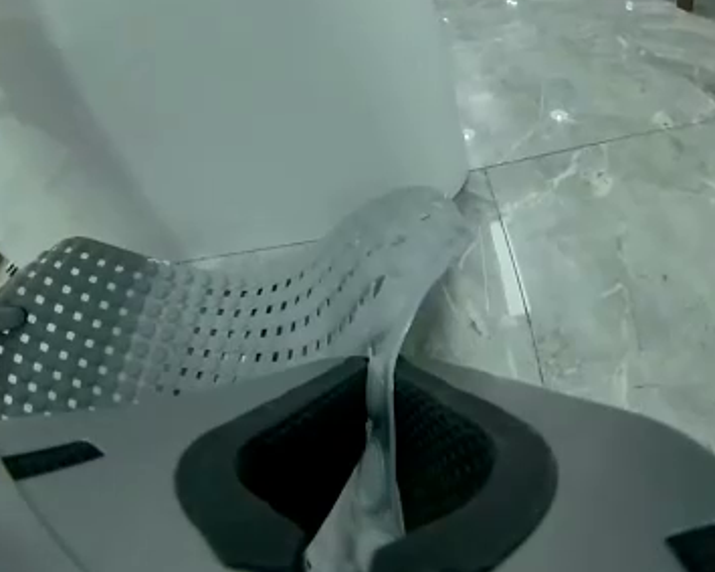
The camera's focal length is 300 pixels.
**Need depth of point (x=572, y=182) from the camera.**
The camera is 28.0 cm from point (x=572, y=182).

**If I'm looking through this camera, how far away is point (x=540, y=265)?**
It's roughly 25.9 cm from the lens.

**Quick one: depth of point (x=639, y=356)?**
About 18.8 cm.

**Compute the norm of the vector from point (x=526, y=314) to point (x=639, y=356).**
About 9.8 cm apart.

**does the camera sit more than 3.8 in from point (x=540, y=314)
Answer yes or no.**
yes

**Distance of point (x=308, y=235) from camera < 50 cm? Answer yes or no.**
yes

